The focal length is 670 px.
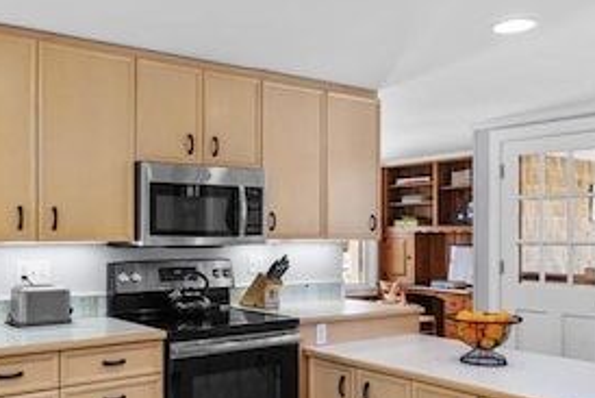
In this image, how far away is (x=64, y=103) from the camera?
2.96m

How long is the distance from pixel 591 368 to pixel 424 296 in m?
4.60

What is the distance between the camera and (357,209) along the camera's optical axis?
168 inches

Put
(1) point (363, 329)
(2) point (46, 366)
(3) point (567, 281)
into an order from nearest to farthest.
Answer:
(2) point (46, 366) < (1) point (363, 329) < (3) point (567, 281)

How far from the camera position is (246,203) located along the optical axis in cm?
357

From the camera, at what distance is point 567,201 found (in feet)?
16.7

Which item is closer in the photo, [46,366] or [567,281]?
[46,366]

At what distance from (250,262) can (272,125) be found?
822 millimetres

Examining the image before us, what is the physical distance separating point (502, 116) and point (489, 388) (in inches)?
125

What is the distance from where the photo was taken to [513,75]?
158 inches

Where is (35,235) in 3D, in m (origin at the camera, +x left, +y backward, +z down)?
(1.17, -2.85, 0.16)

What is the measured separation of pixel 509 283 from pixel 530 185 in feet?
2.45

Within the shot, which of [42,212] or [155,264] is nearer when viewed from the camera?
[42,212]

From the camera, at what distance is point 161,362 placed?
287 cm

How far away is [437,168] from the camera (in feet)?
25.0

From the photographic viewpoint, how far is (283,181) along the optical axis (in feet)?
12.7

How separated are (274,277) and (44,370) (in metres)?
1.53

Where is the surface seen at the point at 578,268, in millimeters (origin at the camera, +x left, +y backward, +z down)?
(-1912, -5009, 496)

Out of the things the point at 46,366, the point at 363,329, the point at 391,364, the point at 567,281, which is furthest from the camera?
the point at 567,281

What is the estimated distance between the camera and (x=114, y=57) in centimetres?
315

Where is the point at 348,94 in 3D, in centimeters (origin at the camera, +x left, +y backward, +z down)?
(-29, -422, -63)

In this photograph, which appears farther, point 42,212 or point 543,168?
point 543,168

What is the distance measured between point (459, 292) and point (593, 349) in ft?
7.19
